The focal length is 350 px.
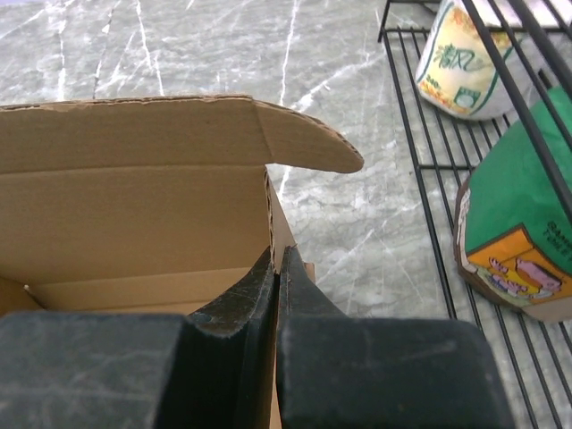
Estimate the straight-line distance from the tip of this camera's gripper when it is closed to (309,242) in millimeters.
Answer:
137

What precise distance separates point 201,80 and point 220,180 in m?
0.30

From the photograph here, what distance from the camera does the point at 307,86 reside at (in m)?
0.39

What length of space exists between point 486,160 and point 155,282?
0.24 m

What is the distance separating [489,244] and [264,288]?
0.568ft

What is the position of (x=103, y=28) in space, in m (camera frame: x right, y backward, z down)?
(-0.248, -0.455, -0.241)

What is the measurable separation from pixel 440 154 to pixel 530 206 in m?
0.17

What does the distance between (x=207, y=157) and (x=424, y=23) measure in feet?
1.47

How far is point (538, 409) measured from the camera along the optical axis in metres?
0.22

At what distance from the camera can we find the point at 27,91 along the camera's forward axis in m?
0.39

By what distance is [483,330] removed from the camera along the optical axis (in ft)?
0.81

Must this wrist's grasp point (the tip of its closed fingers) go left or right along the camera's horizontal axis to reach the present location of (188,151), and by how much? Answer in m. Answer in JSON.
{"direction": "left", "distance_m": 0.032}

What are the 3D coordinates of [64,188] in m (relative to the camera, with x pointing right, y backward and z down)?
(-0.093, -0.142, -0.010)

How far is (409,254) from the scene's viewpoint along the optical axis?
279 mm

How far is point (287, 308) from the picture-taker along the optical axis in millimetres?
83

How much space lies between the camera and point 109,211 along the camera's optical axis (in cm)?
15.8

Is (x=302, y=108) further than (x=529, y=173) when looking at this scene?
Yes

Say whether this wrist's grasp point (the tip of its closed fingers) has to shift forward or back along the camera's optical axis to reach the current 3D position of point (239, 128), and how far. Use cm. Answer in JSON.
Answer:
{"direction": "back", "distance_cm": 3.4}

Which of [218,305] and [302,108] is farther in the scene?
[302,108]

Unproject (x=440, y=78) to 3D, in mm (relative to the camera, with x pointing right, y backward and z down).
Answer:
(136, -323, -124)

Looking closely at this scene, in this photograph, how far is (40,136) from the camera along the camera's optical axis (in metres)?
0.12

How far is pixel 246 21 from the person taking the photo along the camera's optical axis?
46.0 centimetres

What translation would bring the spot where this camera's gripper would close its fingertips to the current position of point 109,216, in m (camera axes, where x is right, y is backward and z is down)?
(-0.079, -0.013, -0.017)

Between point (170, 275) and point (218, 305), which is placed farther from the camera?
point (170, 275)

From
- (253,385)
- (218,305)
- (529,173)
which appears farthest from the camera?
(529,173)

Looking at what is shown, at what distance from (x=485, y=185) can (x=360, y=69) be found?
0.24 meters

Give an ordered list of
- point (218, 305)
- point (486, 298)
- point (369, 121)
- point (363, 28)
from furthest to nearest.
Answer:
point (363, 28)
point (369, 121)
point (486, 298)
point (218, 305)
